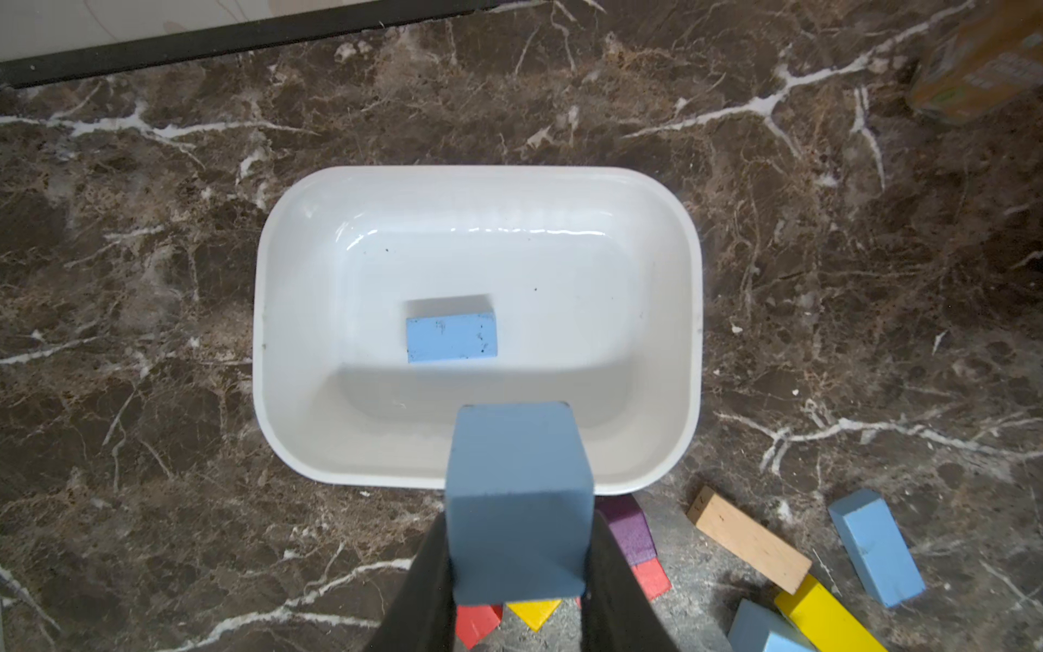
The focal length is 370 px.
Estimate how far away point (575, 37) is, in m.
0.27
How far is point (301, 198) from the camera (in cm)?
20.5
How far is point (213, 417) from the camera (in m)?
0.27
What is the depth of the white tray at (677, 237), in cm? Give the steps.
Real size ≈ 24.4 cm
Edge pixels: (252, 321), (701, 333)
Apparent size = √((701 - 252)² + (333 - 321)²) = 449 px
Depth = focal length · real size / apparent size = 370 · 24.4 / 449 = 20.1 cm
